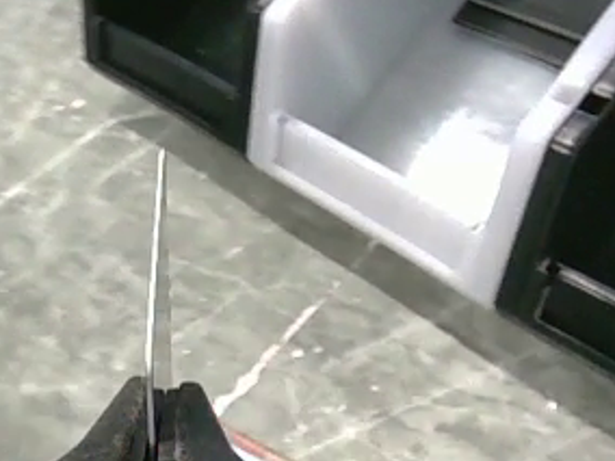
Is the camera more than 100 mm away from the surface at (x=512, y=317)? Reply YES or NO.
YES.
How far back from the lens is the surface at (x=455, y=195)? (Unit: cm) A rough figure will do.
35 cm.
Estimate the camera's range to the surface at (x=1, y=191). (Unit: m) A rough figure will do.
0.45 m.
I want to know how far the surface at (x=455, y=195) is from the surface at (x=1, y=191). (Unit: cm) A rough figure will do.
25 cm.
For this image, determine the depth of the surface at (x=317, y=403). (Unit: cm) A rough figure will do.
34 cm.
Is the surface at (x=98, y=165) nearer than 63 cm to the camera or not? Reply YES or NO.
YES.
